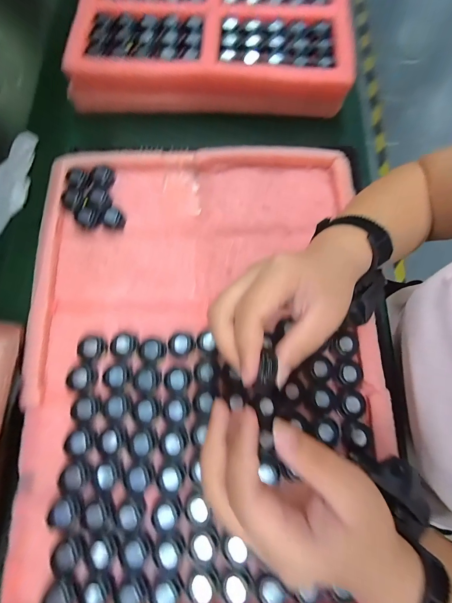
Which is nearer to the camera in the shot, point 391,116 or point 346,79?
point 346,79

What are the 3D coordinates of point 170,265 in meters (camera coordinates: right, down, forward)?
(-0.067, -0.044, 0.344)

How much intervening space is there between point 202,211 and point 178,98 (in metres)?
0.17

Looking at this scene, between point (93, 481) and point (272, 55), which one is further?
point (272, 55)

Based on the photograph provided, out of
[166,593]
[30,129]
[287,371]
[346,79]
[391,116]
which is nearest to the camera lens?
[287,371]

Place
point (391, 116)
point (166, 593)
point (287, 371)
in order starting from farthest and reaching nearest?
point (391, 116) → point (166, 593) → point (287, 371)

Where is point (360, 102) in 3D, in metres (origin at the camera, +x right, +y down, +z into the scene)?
(0.649, -0.959, 1.379)

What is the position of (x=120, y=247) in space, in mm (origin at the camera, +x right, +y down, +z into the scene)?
(-127, -64, 344)

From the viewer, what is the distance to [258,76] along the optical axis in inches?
14.05

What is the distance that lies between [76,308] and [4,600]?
269mm

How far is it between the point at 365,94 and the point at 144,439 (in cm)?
173.9

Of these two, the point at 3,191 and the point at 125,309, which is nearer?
the point at 125,309

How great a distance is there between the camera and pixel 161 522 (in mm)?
264

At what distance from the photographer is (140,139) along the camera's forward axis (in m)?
0.45

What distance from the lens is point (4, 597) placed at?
0.26 meters

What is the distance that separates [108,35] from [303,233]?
370 mm

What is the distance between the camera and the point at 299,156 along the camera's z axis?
1.213 feet

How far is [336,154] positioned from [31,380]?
44.5 centimetres

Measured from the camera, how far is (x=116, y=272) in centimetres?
33.7

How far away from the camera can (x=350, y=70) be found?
1.154 ft

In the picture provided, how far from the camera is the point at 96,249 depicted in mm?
341

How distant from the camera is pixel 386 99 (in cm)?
142.0

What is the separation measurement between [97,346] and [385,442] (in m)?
0.31
